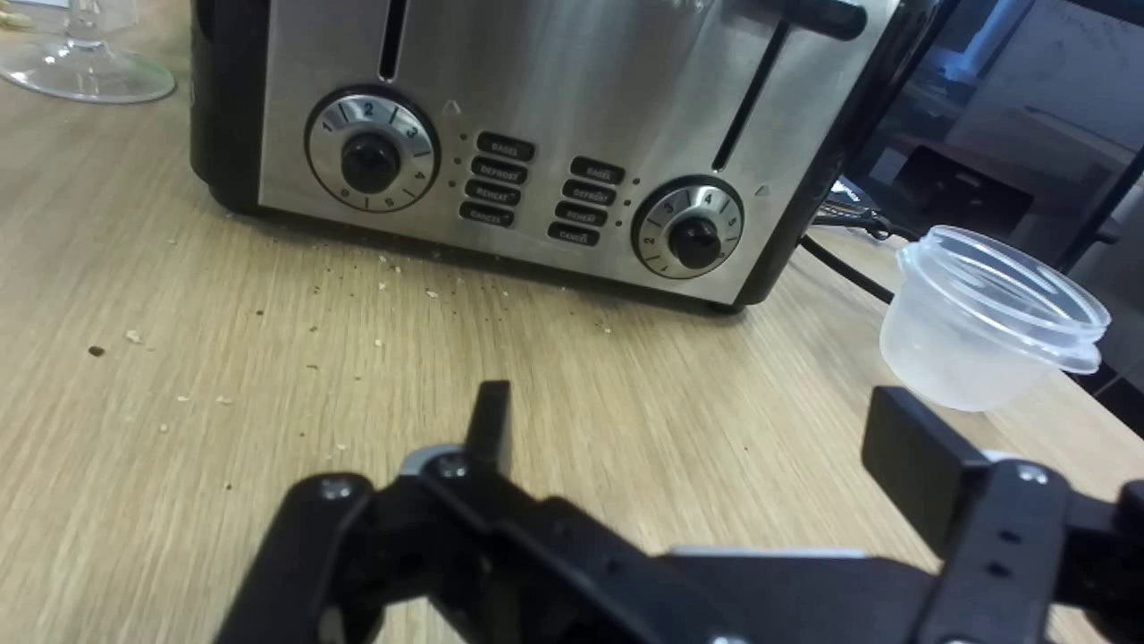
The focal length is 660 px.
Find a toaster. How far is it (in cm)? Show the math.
Pixel: (609, 139)
Edge pixels: (191, 155), (847, 155)
Span in pixels = 847 - 191 = 656 px
Physical span ~ 27.8 cm
Distance = focal length * physical span / span in pixels = 660 * 27.8 / 656 = 28.0 cm
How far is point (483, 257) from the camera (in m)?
0.322
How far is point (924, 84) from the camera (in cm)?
238.5
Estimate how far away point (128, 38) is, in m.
0.399
